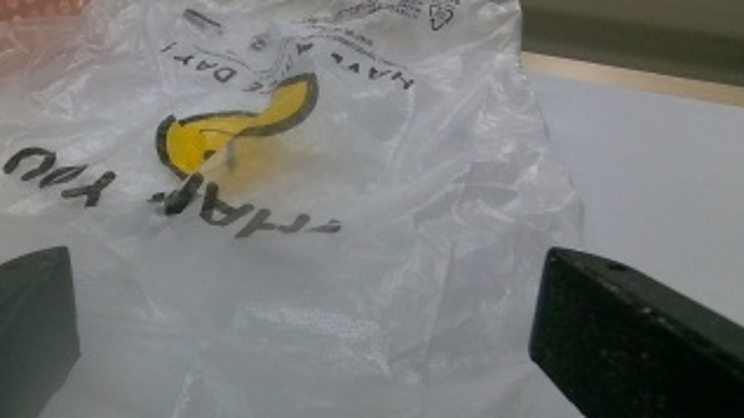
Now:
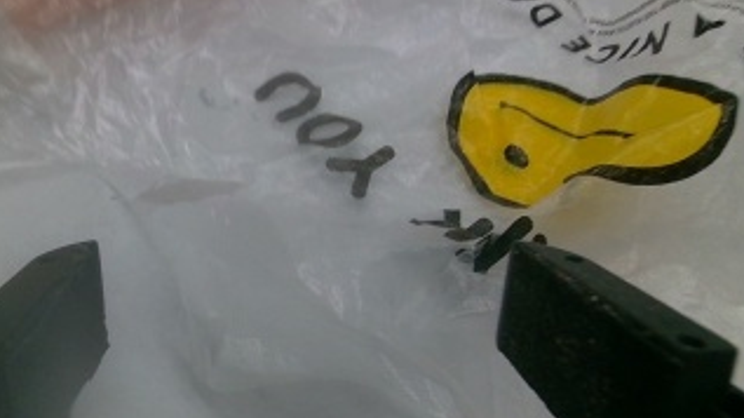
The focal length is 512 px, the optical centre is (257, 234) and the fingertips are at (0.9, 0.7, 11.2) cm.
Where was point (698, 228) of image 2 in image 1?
[318, 153]
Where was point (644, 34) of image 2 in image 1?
[284, 67]
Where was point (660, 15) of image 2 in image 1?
[285, 52]
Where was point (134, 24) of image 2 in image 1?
out of view
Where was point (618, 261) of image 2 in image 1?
[275, 186]
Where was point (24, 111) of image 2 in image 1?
out of view
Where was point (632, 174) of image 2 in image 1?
[264, 130]
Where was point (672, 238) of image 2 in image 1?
[304, 163]
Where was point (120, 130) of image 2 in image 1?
out of view
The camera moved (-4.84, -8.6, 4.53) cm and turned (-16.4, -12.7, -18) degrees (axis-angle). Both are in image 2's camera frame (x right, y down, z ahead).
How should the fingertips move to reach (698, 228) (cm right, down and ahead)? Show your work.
Same point in image 1: (318, 153)
Lens distortion: small
With the camera's turn undone = (318, 153) rotated by (16.4, 12.7, 18) degrees = (500, 30)
Parallax in x = 500 − 698 = -198 px
Pixels from centre = 500 − 257 = 243 px
Depth = (focal length × move right − pixels from centre × move ahead) ÷ parallax = (512 × (-4.84) − 243 × 4.53) ÷ (-198) = (-2478.08 − 1100.79) ÷ (-198) = -3578.87 ÷ (-198) = 18.1 cm
Right of the camera ≈ 15.8 cm
Down from the camera ≈ -0.2 cm
Offset = (right, down, depth) − fingertips = (15.8, -0.2, 18.1) − (0.9, 0.7, 11.2) = (14.9, -0.9, 6.9) cm
If I closed now, would that point be between the fingertips? no
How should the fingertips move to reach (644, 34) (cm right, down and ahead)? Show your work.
Same point in image 1: (284, 67)
Lens distortion: small
With the camera's turn undone = (284, 67) rotated by (16.4, 12.7, 18) degrees = (502, -89)
Parallax in x = 502 − 644 = -142 px
Pixels from centre = 502 − 257 = 245 px
Depth = (focal length × move right − pixels from centre × move ahead) ÷ parallax = (512 × (-4.84) − 245 × 4.53) ÷ (-142) = (-2478.08 − 1109.85) ÷ (-142) = -3587.93 ÷ (-142) = 25.3 cm
Right of the camera ≈ 19.3 cm
Down from the camera ≈ -10.0 cm
Offset = (right, down, depth) − fingertips = (19.3, -10.0, 25.3) − (0.9, 0.7, 11.2) = (18.4, -10.7, 14.1) cm
If I closed now, would that point be between the fingertips? no
